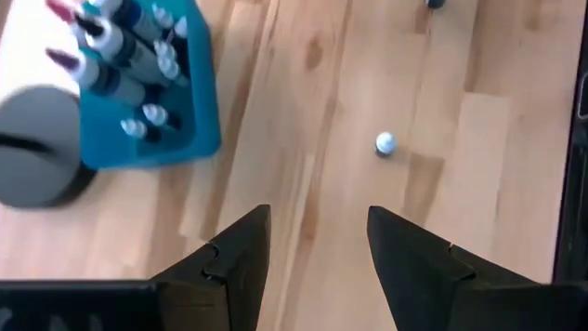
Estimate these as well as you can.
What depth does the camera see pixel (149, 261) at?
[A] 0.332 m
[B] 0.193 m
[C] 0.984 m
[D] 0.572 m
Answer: A
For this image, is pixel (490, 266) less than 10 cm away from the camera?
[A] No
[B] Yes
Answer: B
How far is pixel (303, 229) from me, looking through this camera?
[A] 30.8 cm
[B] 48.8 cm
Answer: A
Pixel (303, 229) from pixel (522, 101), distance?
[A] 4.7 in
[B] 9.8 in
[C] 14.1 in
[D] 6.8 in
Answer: B
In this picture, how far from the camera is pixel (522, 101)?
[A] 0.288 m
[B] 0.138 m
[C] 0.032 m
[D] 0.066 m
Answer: A
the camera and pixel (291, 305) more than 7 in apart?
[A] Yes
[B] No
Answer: A
